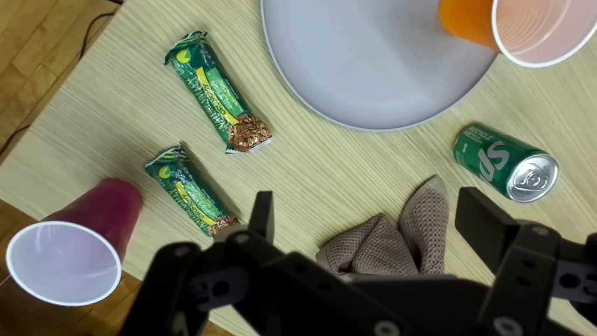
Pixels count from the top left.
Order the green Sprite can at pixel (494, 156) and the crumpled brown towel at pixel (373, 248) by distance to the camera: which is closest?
green Sprite can

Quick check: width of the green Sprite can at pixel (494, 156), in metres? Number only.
0.056

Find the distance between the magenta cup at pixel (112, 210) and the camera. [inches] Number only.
13.4

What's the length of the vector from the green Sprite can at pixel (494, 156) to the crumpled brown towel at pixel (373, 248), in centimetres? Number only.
17.5

